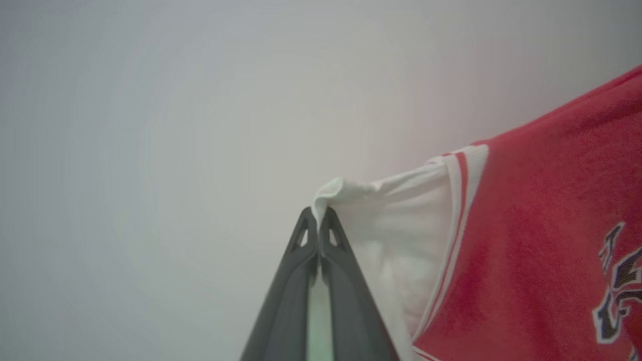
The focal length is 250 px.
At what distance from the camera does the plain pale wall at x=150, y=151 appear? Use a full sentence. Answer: The plain pale wall at x=150, y=151 lies at roughly 9.2 inches from the camera.
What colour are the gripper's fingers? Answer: Dark grey
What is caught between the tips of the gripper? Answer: A white edge of the cloth is pinched between the gripper's tips.
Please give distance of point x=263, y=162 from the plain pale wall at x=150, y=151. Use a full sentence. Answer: The actual distance between point x=263, y=162 and the plain pale wall at x=150, y=151 is close to 4.4 inches.
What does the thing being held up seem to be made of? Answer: It seems to be made of soft fabric.
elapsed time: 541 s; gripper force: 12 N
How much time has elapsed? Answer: The elapsed time is 541 s.
